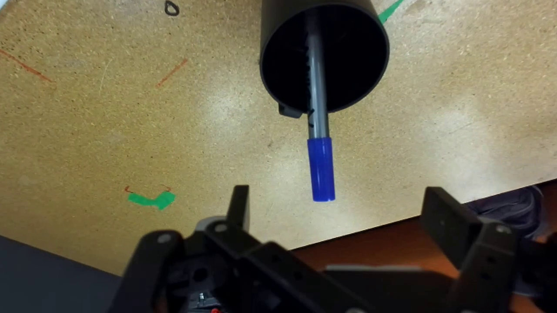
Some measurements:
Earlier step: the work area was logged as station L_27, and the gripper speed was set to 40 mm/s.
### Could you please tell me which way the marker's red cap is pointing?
The cap is blue, not red; it points toward the gripper.

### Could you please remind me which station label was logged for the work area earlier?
The work area was logged as station L_27.

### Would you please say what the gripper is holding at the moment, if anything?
The gripper isn't holding anything; its jaws are open and empty.

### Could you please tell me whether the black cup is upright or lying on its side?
The black cup is lying on its side.

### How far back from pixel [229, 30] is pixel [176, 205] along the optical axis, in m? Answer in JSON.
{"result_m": 0.238}

